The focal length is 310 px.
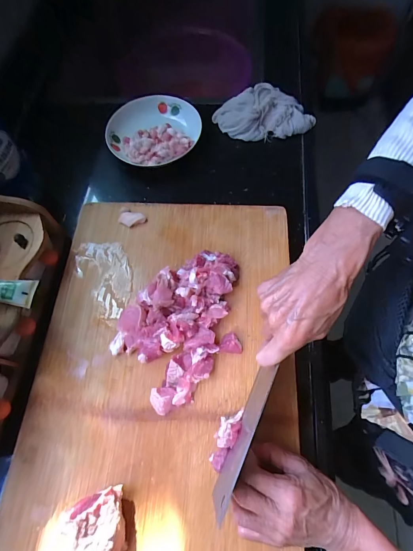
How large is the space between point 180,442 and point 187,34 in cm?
98.6

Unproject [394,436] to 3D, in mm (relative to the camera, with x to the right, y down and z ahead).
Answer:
(193, 165, 319)

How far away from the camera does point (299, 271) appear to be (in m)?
0.293

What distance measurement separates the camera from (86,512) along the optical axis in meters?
0.301

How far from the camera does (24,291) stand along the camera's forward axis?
379mm

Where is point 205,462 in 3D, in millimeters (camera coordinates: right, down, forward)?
(-1, 211, 349)

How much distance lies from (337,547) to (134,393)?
25.6cm

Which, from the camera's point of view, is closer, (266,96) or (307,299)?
(307,299)

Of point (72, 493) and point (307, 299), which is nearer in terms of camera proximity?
point (307, 299)

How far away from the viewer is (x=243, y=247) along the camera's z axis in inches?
18.14

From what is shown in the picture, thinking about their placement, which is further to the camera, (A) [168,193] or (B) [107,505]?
(A) [168,193]

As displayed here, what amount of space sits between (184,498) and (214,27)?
1.029 meters

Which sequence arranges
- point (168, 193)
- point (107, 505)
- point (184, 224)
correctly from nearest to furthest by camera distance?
point (107, 505), point (184, 224), point (168, 193)

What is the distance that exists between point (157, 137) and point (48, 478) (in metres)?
0.523

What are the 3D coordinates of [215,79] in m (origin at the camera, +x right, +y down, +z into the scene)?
(0.028, -0.595, 0.941)

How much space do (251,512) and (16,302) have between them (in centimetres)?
34.1

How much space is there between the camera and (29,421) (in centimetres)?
37.3

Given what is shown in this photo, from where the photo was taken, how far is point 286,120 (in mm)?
555

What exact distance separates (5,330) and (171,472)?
25.4 centimetres

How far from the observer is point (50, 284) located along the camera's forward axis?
0.459 metres

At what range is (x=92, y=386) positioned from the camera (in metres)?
0.389

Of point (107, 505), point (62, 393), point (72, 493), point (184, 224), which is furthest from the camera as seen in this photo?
point (184, 224)

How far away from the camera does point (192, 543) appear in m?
0.318
